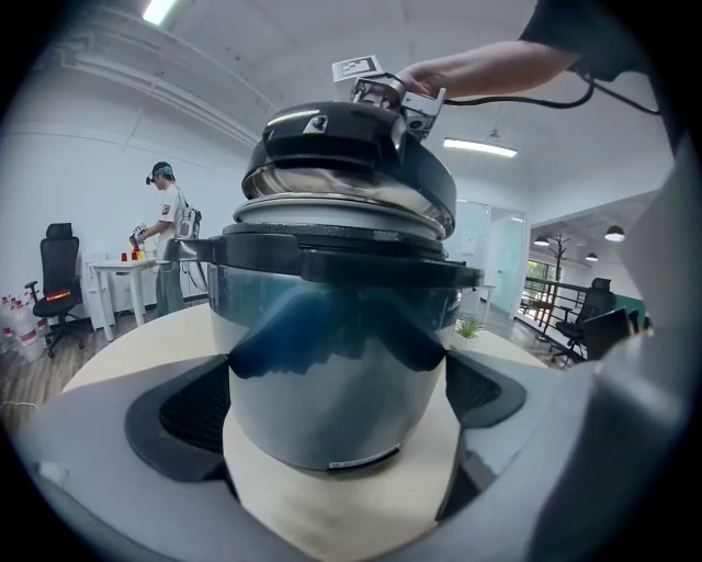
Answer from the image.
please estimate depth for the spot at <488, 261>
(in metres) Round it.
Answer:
3.10 metres.
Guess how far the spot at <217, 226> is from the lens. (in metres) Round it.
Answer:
Maybe 2.40 metres.
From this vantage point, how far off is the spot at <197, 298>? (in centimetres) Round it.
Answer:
That's 223 centimetres.
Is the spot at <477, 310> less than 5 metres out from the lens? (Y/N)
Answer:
Y.
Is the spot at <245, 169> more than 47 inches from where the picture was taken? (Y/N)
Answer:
Y.
